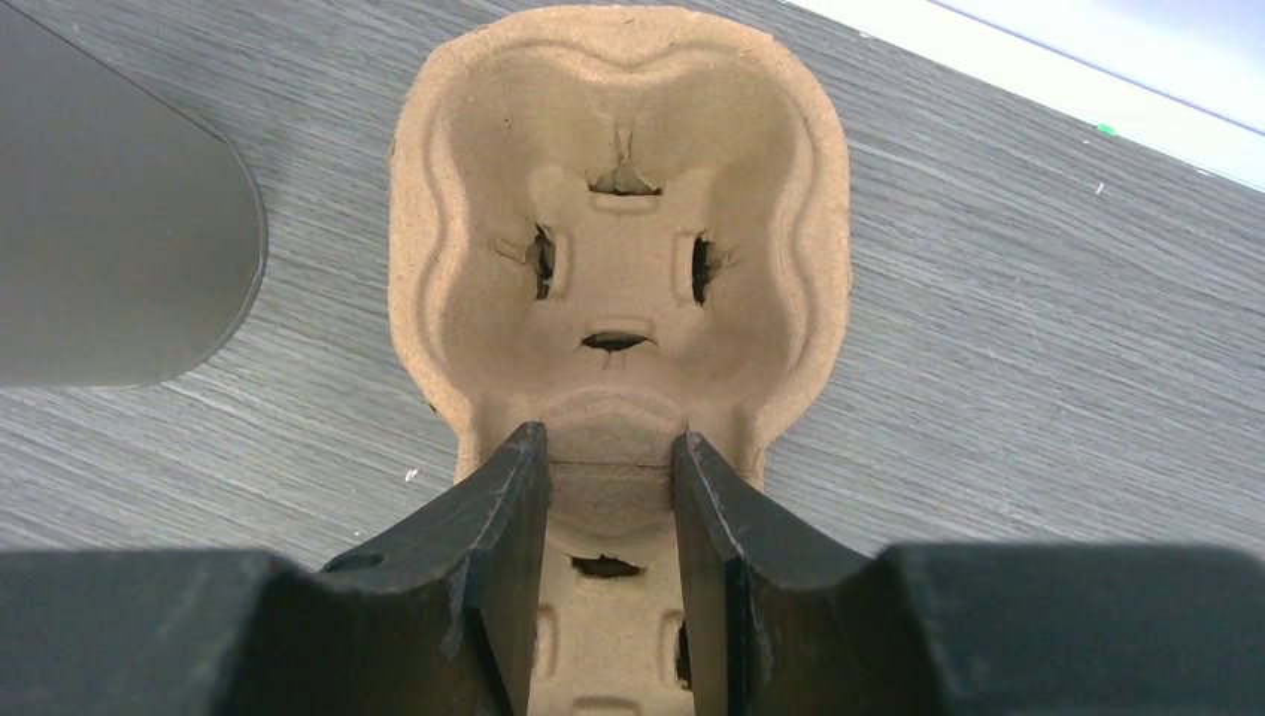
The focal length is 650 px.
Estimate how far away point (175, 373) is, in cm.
22.4
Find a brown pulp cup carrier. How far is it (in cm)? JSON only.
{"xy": [621, 275], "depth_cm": 17.8}
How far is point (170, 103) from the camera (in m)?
0.23
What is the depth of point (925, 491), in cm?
22.8
